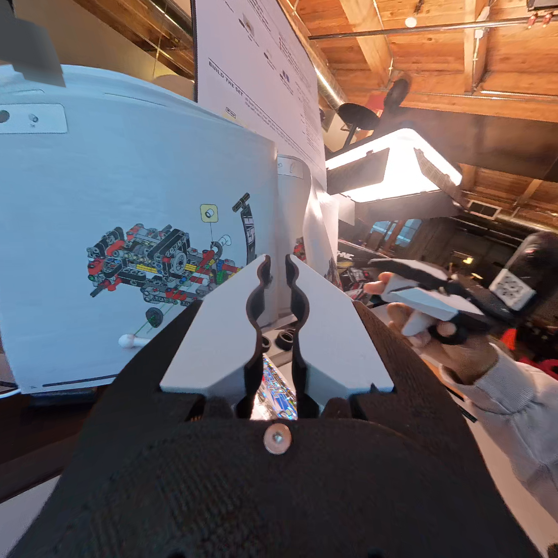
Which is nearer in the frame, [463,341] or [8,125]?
[8,125]

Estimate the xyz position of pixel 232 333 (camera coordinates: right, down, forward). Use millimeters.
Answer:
(-16, 19, 80)

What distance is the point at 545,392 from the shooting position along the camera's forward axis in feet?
0.89

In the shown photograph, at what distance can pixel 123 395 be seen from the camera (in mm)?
62

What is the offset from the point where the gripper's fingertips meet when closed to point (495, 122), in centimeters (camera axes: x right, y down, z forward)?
(291.7, -209.5, 300.3)

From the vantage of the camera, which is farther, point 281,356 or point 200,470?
point 281,356

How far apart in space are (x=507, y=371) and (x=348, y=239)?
1.665 ft

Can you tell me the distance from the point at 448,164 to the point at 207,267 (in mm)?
499

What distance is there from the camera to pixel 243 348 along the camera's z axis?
0.247 ft

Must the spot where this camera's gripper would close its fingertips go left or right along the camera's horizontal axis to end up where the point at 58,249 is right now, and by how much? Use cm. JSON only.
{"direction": "left", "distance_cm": 13.5}

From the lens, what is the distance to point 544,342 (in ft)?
12.95

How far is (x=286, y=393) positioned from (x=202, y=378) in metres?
0.39

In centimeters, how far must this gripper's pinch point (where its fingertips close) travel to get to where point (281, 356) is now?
39.9

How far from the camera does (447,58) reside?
3.15m

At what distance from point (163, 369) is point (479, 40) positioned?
409.4 cm

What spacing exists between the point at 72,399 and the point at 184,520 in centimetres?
32.5

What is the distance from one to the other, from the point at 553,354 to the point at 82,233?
5595mm

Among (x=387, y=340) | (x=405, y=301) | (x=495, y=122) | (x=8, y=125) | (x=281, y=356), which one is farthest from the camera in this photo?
(x=495, y=122)

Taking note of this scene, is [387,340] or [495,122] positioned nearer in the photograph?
[387,340]

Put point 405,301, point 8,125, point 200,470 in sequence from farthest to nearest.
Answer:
point 405,301, point 8,125, point 200,470

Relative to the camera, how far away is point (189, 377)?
6.7 centimetres

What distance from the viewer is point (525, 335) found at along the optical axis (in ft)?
15.14

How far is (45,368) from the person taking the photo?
0.15 m

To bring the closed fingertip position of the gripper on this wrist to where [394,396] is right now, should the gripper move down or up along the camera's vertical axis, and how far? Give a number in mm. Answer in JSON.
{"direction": "down", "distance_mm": 46}

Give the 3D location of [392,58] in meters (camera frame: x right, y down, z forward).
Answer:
(1.725, -3.360, 3.568)

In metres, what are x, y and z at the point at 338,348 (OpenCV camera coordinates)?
(0.019, 0.022, 0.075)

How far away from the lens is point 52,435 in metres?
0.24
